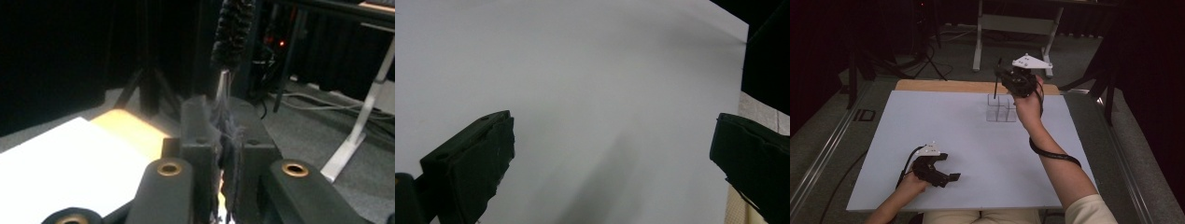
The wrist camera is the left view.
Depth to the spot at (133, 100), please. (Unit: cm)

~181.9 cm

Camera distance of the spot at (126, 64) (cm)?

~155.9 cm

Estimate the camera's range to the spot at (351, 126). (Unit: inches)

~71.1 in

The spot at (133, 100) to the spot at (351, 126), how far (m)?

~1.309 m

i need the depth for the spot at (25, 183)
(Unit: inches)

~17.5 in

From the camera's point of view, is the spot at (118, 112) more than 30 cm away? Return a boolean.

True

